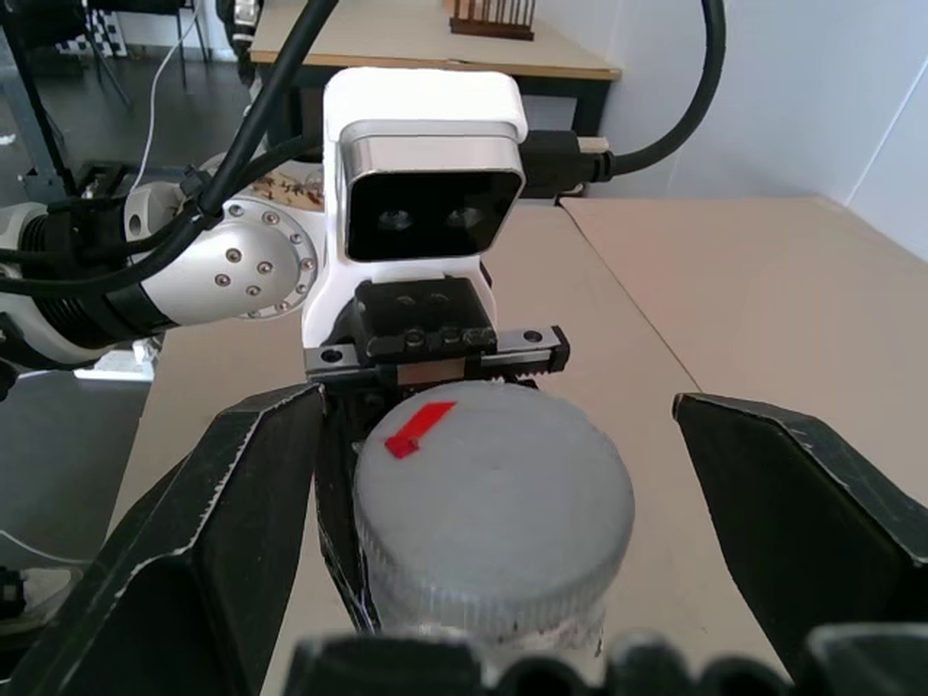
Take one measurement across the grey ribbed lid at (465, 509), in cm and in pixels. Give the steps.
True size ~ 4.5 cm
Edges: (353, 490), (630, 537)
Size in pixels = sqrt((630 - 353)**2 + (537 - 490)**2) = 281 px
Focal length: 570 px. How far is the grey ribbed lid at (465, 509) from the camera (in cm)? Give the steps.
Depth = focal length * true size / size in pixels = 570 * 4.5 / 281 = 9.1 cm
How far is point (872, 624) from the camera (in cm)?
6.1
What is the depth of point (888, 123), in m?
0.674
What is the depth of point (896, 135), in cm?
66.6
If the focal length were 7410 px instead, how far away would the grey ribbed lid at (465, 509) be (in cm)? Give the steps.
Depth = focal length * true size / size in pixels = 7410 * 4.5 / 281 = 118.7 cm
